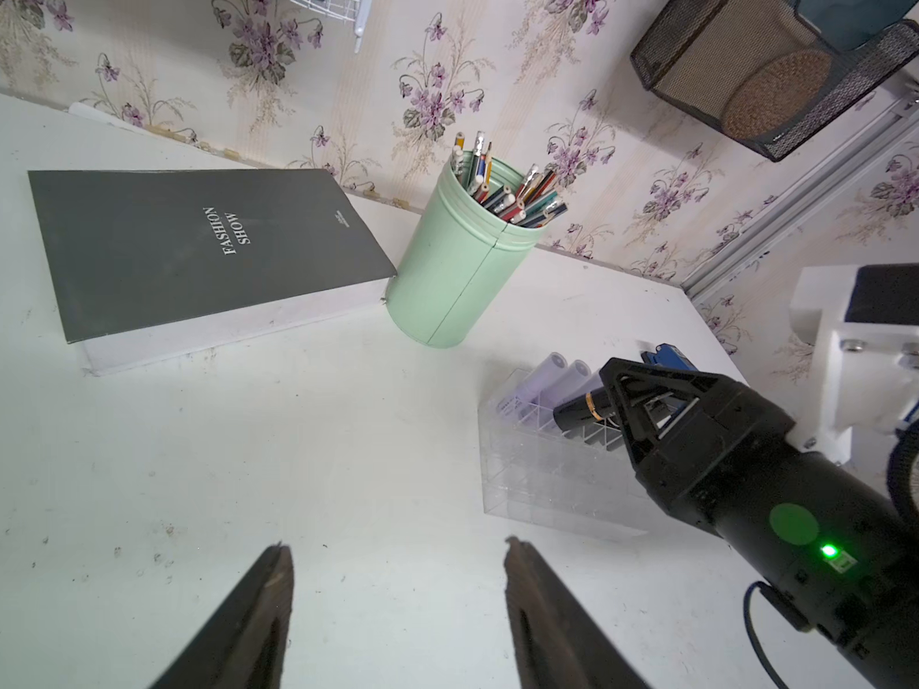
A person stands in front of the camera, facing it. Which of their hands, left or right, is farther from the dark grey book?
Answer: left
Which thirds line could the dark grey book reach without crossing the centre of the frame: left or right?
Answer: left
